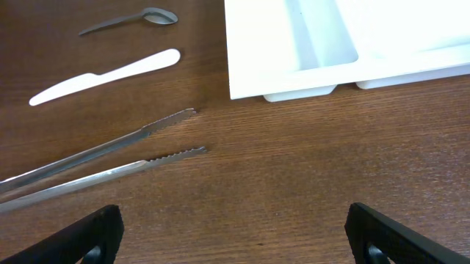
Question: In the end effector's frame, what's the up/down move from the current aim to the spoon at (160,17)?
Answer: 0.072 m up.

Question: left/right distance from the fingertips to the white plastic knife at (165,59)
Answer: 0.075 m left.

Question: Which way must you shift to be aligned with the spoon at (160,17): left or right?
Answer: Left.

Question: The white plastic knife at (165,59): how far in front of the fingers, along the direction the hand points?
Answer: ~0.193 m.

